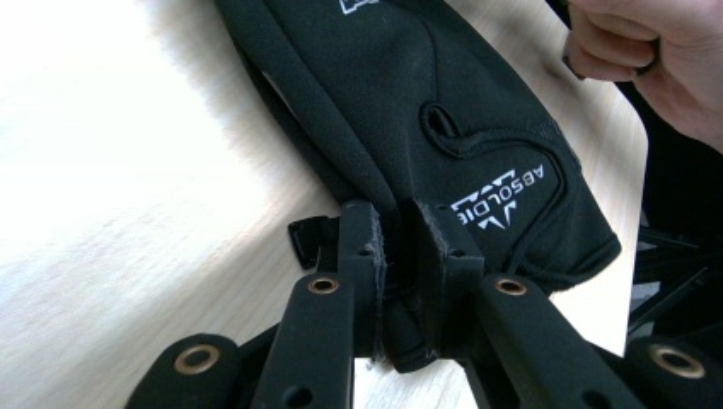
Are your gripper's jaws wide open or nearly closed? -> Nearly closed
Looking at this photo, what's the depth of the glove @ (410,109) in cm? Leave out the unit. -> 10.4
Measure the straight-line distance from the spot at pixel (418,229) to the glove @ (410,109). [cm] Leave out the unit. -> 3.5
quick q: the spot at pixel (28,149) under 5cm from the cam? Write 1 for yes and 0 for no. -> 0
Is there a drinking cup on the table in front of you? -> No, there is no cup on the table.
distance camera the spot at pixel (432,103)
[cm] Leave out the unit. -> 10.8
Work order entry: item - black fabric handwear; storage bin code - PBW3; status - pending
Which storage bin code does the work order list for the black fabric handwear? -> The work order lists storage bin code PBW3.
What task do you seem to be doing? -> I seem to be gripping a black fabric item on a table, perhaps to pick it up or move it.
